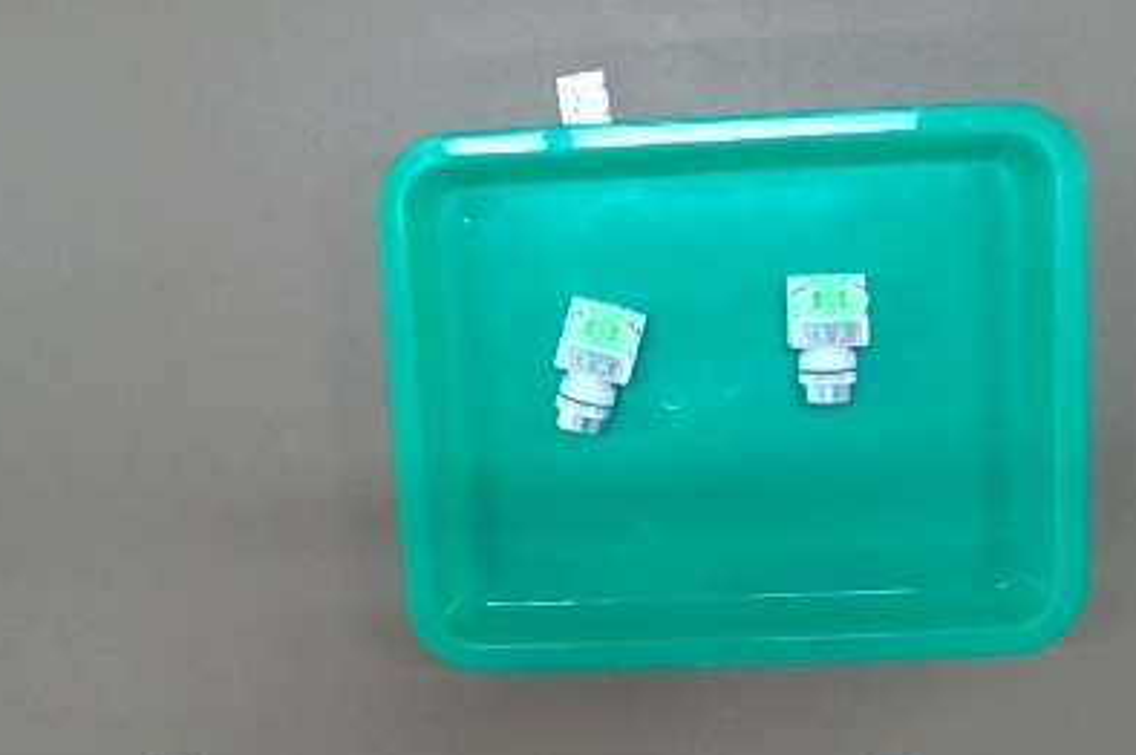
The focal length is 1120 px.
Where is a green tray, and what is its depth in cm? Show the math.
Position in the image: (733, 520)
Endpoints: (394, 406), (1086, 374)
Span in the image = √((1086 - 394)² + (406 - 374)²) = 693 px
True span ≈ 32.8 cm
Depth = focal length × true span / span in the image = 1120 × 32.8 / 693 = 53.0 cm
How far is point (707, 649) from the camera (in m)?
0.546
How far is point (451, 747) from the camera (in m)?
0.592
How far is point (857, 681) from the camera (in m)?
0.575
